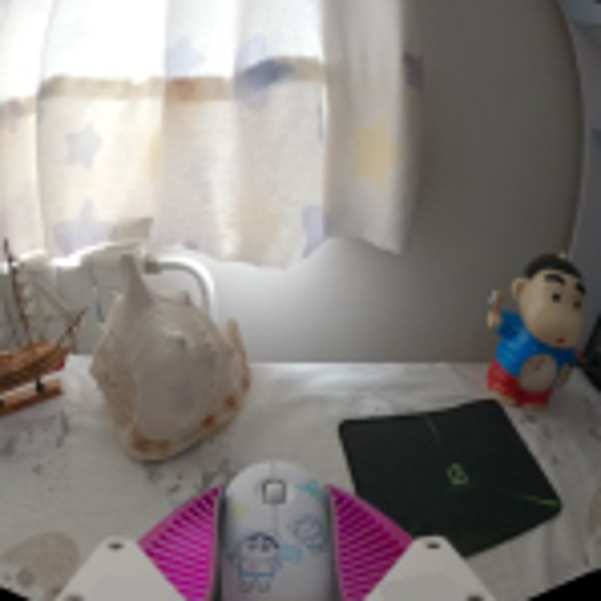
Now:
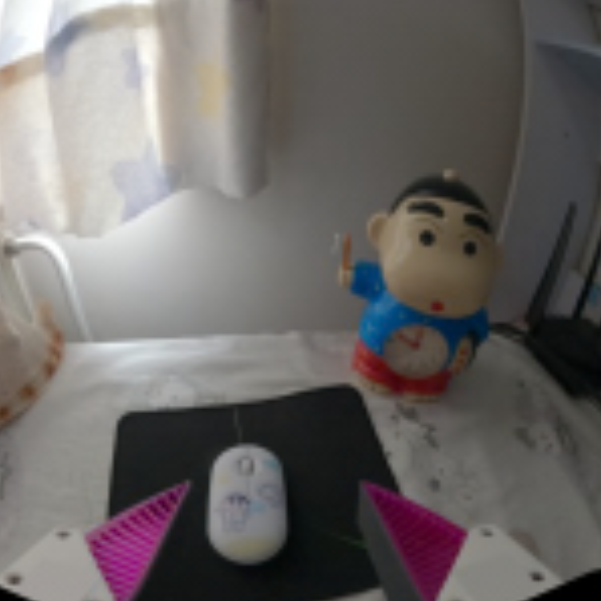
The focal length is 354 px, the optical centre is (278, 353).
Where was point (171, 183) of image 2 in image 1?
[326, 229]
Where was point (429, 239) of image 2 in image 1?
[557, 298]
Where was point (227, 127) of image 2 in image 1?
[392, 191]
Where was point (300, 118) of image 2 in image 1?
[431, 189]
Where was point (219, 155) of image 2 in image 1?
[378, 213]
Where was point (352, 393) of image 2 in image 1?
[495, 404]
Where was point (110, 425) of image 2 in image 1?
[331, 431]
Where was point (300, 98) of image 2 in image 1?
[432, 172]
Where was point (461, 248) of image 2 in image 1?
[572, 304]
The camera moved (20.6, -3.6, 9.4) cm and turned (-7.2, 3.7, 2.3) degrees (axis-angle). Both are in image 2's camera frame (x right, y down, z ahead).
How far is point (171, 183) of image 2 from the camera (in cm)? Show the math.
Same point in image 1: (326, 229)
Lens distortion: too large to triangulate
Depth ≈ 48.9 cm
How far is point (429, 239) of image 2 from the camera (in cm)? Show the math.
Same point in image 1: (557, 298)
Lens distortion: too large to triangulate
Depth ≈ 24.9 cm
